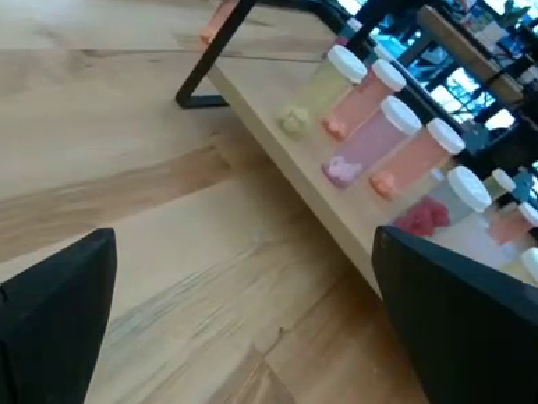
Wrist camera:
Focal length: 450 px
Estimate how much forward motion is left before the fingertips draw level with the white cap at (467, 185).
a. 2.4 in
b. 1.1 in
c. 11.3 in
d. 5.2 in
d. 5.2 in
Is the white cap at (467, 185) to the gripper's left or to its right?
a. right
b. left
a. right
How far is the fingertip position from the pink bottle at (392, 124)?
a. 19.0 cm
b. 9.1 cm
a. 19.0 cm
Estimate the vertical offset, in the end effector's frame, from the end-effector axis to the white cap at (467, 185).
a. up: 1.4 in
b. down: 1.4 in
b. down: 1.4 in
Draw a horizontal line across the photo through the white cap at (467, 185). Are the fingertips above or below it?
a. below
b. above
a. below
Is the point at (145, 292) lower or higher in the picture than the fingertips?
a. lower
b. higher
a. lower
